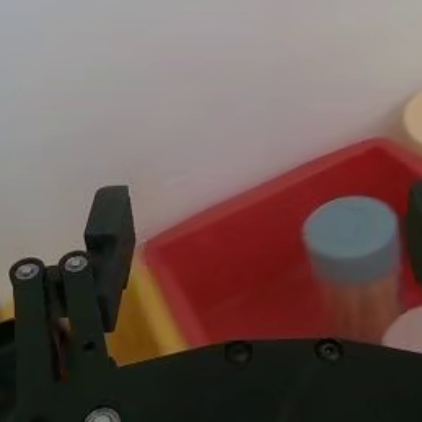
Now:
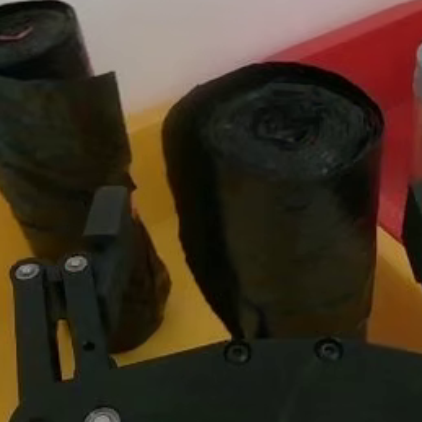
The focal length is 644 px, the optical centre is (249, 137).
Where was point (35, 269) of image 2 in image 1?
on the gripper
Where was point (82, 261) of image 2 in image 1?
on the gripper
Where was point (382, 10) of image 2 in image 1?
[311, 160]
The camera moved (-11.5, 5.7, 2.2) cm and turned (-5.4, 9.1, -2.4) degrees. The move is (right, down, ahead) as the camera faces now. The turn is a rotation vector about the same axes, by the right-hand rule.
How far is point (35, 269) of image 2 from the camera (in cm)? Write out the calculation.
In image 1: it moves with the camera, so can't triangulate
Depth ~ 14.9 cm
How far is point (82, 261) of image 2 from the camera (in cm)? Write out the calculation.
In image 1: it moves with the camera, so can't triangulate
Depth ~ 14.9 cm
